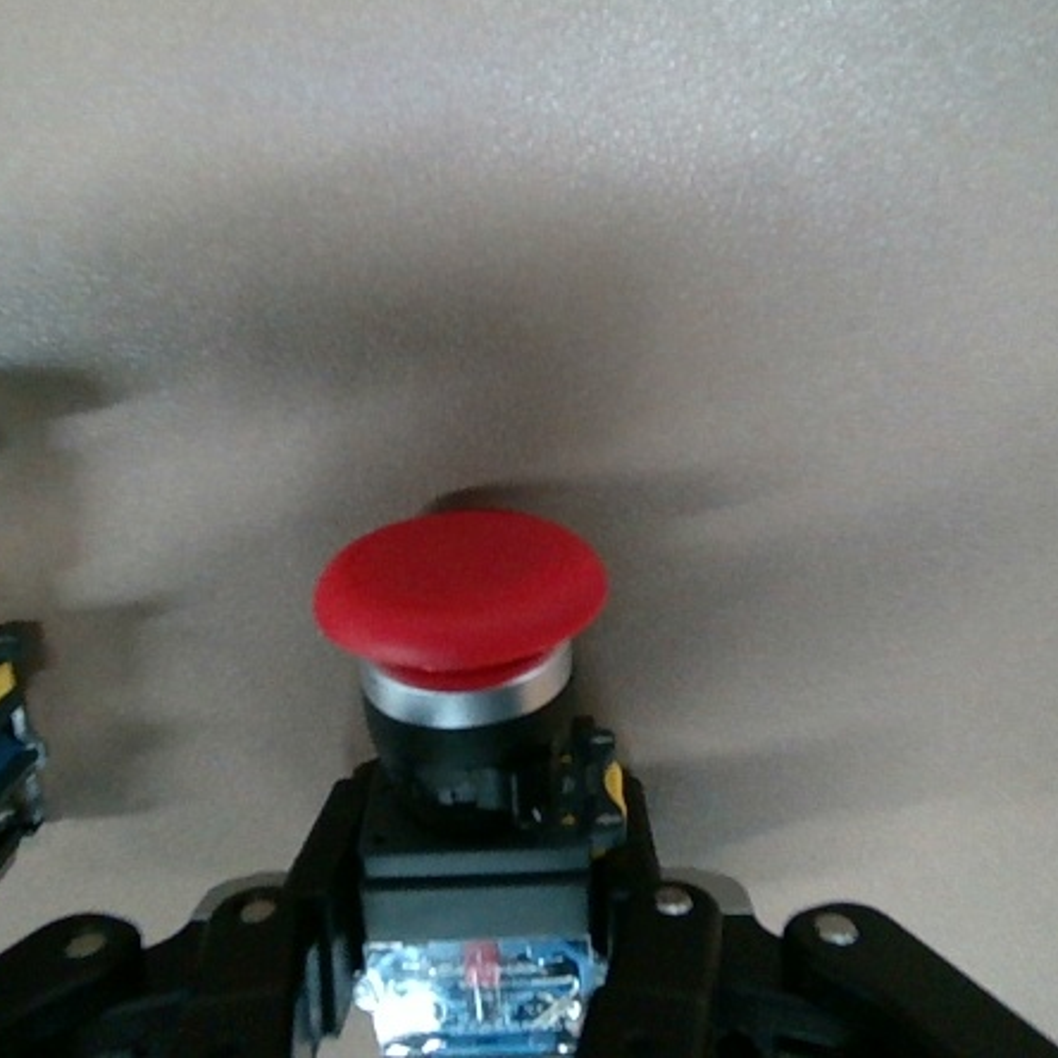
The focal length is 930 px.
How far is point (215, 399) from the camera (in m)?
0.140
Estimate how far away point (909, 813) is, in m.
0.159
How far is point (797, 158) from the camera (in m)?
0.127
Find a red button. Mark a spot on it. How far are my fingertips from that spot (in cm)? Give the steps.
Where the fingertips would meet: at (485, 825), depth ≈ 16.4 cm
Red button: at (453, 599), depth ≈ 12.2 cm
Ahead = object depth - fingertip depth = 12.2 - 16.4 = -4.2 cm
Right of the fingertips ≈ -0.1 cm
Down from the fingertips ≈ -4.5 cm
Total distance = √(ahead² + right² + down²) = √((-4.2)² + (-0.1)² + (-4.5)²) = 6.2 cm
